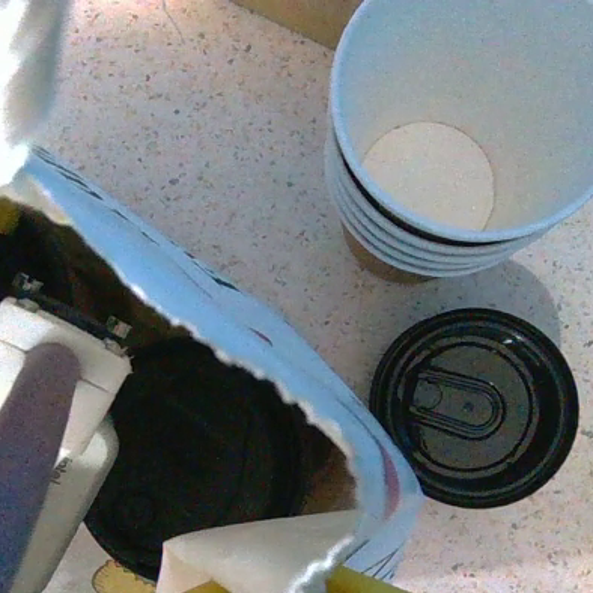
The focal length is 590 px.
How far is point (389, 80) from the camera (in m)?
0.213
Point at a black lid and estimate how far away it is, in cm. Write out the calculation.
Position in the image: (474, 390)
Opposite edges: (426, 319), (536, 490)
Size in pixels = √((536 - 426)² + (490 - 319)²) = 203 px
Actual size ≈ 8.9 cm
Distance = focal length × actual size / size in pixels = 590 × 8.9 / 203 = 25.9 cm
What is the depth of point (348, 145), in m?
0.172
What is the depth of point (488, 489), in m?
0.265
